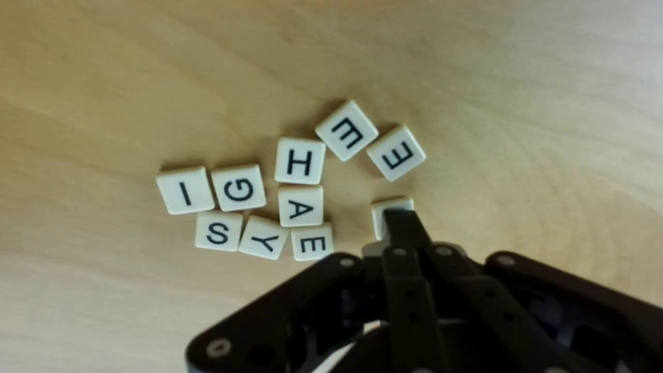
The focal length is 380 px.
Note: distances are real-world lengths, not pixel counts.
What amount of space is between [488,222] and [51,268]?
20.2cm

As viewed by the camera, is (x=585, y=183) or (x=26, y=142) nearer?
(x=26, y=142)

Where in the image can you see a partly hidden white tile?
(379,218)

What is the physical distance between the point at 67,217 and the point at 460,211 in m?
0.171

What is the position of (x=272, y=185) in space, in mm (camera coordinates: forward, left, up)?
(162, 26, 1)

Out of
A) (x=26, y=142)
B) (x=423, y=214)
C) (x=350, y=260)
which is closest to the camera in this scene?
(x=350, y=260)

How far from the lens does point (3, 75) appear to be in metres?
0.128

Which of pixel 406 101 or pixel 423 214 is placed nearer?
pixel 406 101

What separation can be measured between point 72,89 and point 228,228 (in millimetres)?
76

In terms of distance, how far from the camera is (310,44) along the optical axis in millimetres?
135

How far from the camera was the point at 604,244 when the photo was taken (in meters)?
0.203

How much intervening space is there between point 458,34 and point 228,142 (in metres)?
0.096

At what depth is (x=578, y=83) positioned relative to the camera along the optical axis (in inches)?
6.11

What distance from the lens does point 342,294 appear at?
11.4cm

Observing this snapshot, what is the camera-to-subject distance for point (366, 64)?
0.141 m

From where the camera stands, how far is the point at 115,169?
0.490 feet

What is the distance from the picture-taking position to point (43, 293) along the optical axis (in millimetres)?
175

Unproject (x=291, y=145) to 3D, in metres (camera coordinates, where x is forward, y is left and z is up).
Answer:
(0.149, 0.017, 0.017)
